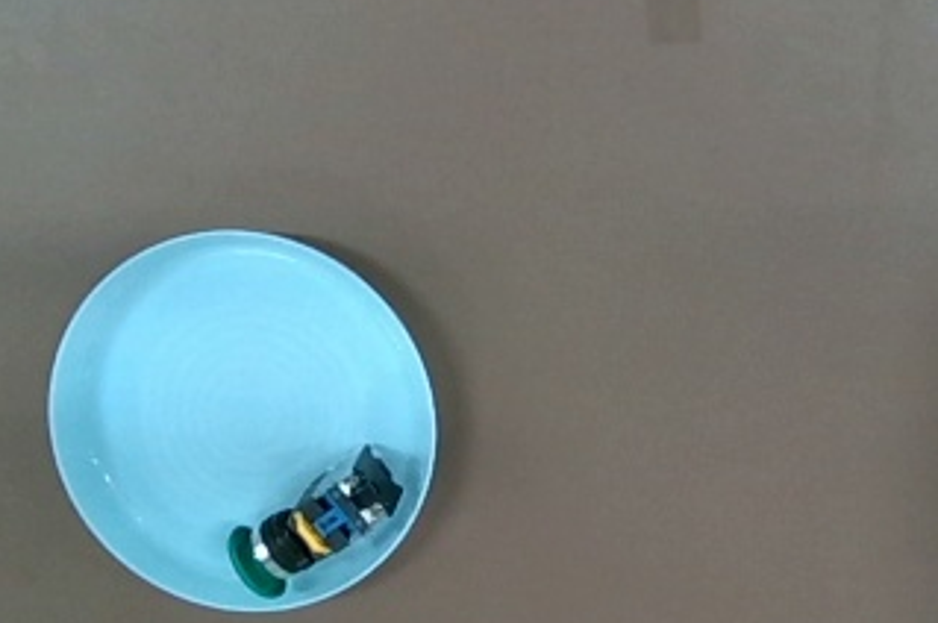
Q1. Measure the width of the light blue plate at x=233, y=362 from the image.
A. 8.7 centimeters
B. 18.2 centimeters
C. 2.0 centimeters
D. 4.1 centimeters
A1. B. 18.2 centimeters

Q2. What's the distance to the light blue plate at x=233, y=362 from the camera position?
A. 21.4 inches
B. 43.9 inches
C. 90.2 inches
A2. A. 21.4 inches

